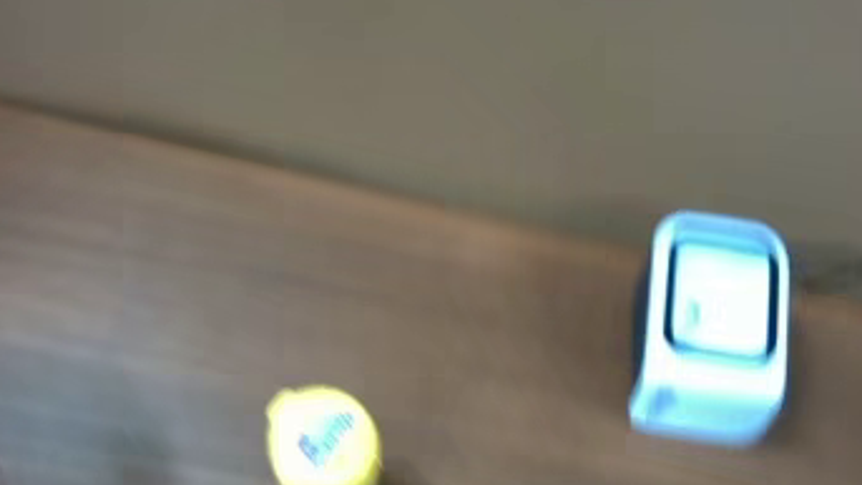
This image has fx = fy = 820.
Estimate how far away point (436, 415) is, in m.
0.54
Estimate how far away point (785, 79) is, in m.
0.50
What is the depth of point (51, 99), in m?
0.66
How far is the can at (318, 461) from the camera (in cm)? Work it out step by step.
Actual span: about 5.5 cm
Edge pixels: (275, 470), (381, 449)
Apparent span = sqrt((381 - 275)^2 + (470 - 449)^2) = 108 px
Depth = focal length * actual span / apparent span = 820 * 5.5 / 108 = 41.8 cm
